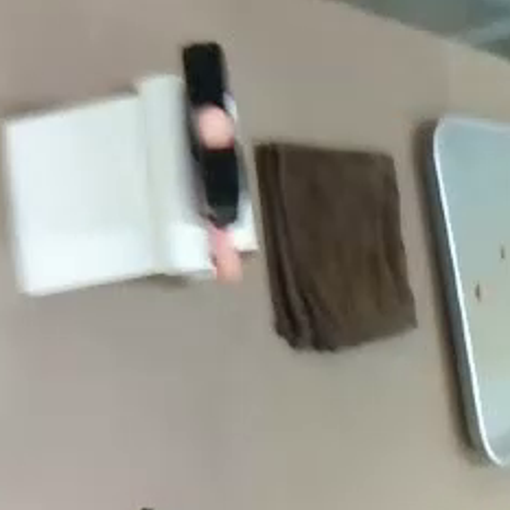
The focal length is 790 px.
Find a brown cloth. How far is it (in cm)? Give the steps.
Location: (329, 204)
Endpoints: (321, 150), (349, 347)
Span in the image = sqrt((349 - 321)^2 + (347 - 150)^2) = 199 px
Physical span ≈ 16.3 cm
Depth = focal length * physical span / span in the image = 790 * 16.3 / 199 = 64.7 cm
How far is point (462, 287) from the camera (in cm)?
80.2
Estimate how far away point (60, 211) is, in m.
0.422
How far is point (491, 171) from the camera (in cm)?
88.0
